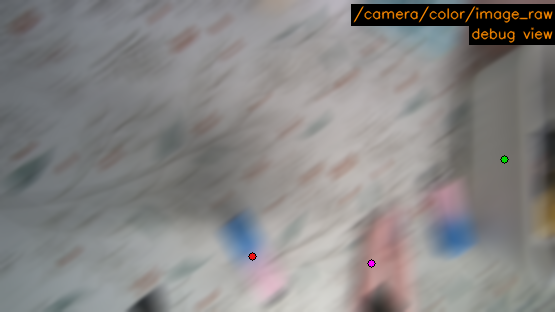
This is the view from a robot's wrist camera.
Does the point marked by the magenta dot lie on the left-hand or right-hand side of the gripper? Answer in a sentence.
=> The point marked by the magenta dot is positioned to the gripper's right.
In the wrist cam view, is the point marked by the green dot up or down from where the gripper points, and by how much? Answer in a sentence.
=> In the wrist view, the vertical jog that puts the tool tip in line with the point marked by the green dot is 0.7 inches up.
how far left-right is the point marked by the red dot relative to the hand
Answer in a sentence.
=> The left-right offset of the point marked by the red dot with respect to the end effector is 0.3 inches to the left.
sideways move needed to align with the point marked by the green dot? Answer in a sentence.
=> The left/right gap between the gripper fingers and the point marked by the green dot measures 9.3 inches to the right.
